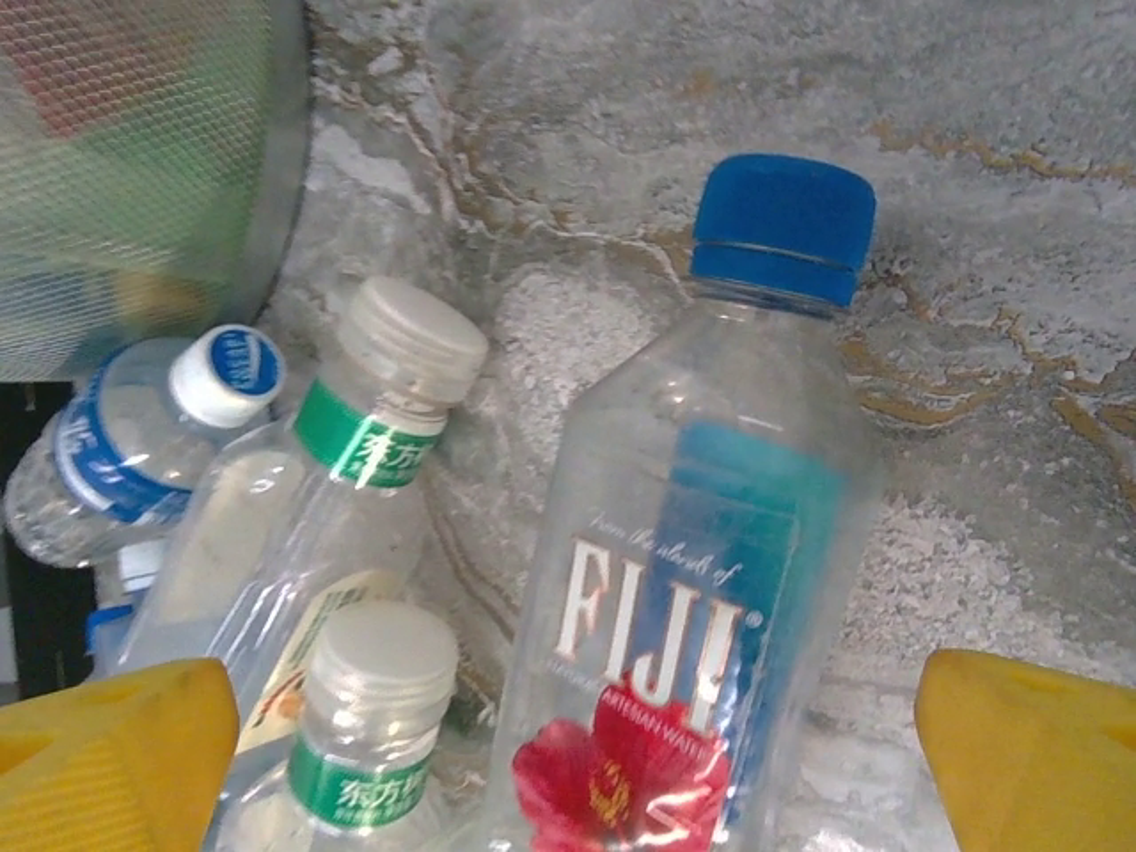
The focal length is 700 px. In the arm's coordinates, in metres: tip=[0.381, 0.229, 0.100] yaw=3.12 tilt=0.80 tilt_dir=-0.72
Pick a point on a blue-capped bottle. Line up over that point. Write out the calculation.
Blue-capped bottle: pixel (716, 489)
Where the gripper would land: (671, 647)
Error right in the picture ≈ 0.008 m
Error up in the picture ≈ 0.025 m
Picture right, in the arm's axes = (cos(yaw), sin(yaw)) = (cos(3.12), sin(3.12)) = (-1.000, 0.022)
Picture up, in the arm's axes = (-sin(yaw), cos(yaw)) = (-0.022, -1.000)
Move = error right × picture right + error up × picture up = 0.008 × (-1.000, 0.022) + 0.025 × (-0.022, -1.000) = (-0.009, -0.025) m
Goal = tip + move = (0.381, 0.229) + (-0.009, -0.025) = (0.372, 0.204) m
Distance to move = √((-0.009)² + (-0.025)²) = 0.027 m
Lined up already (within 0.02 m)? 0.027 ≥ 0.02, so no
